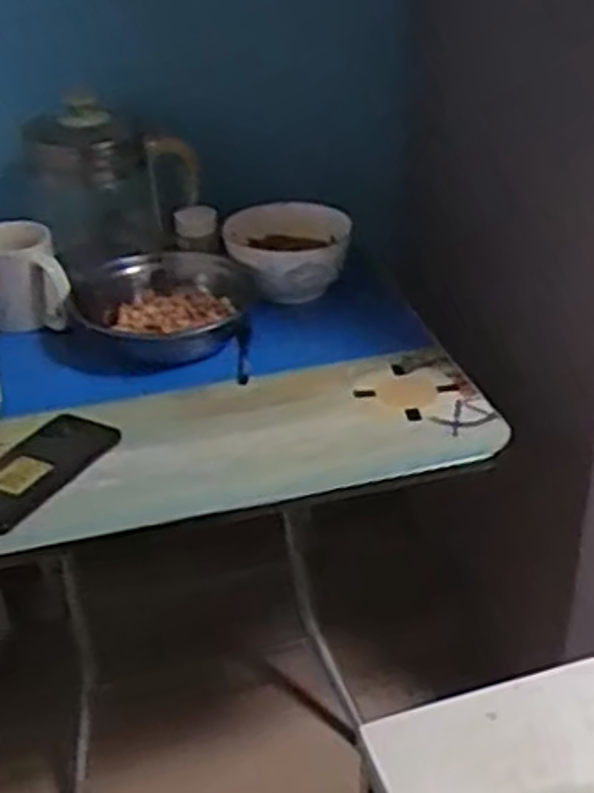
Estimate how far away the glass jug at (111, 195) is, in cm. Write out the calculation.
Endpoints: (72, 93), (72, 277)
True size ~ 20.4 cm
Size in pixels = 277 - 93 = 184 px
Focal length ~ 1010 px
Distance = focal length * true size / size in pixels = 1010 * 20.4 / 184 = 112.0 cm
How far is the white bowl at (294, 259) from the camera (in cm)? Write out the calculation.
Endpoints: (221, 236), (351, 236)
True size ~ 14.5 cm
Size in pixels = 351 - 221 = 130 px
Distance = focal length * true size / size in pixels = 1010 * 14.5 / 130 = 112.7 cm
